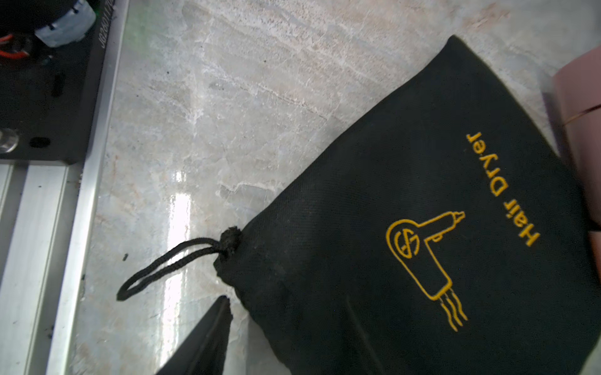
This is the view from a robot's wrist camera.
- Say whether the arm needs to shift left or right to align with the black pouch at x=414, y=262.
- Right.
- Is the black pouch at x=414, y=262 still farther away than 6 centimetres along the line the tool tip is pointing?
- Nope
